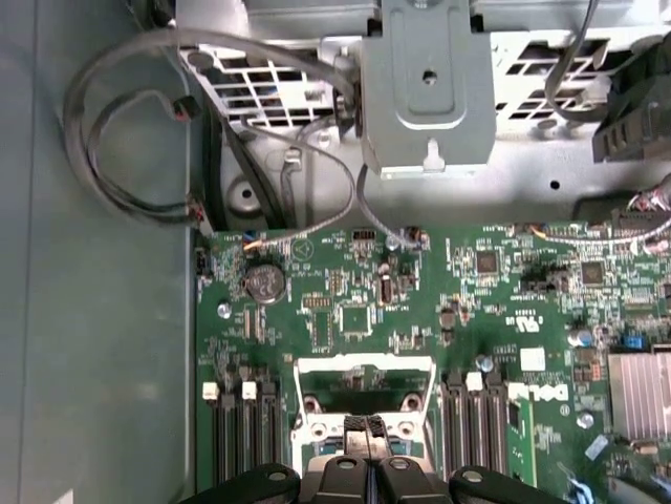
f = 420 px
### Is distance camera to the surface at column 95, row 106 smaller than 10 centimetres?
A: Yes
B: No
B

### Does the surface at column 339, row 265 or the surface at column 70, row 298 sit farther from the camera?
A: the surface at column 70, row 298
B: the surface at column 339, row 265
B

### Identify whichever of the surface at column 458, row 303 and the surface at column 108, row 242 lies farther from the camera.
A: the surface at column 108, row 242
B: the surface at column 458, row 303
B

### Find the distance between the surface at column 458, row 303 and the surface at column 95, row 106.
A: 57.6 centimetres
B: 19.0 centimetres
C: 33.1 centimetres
B

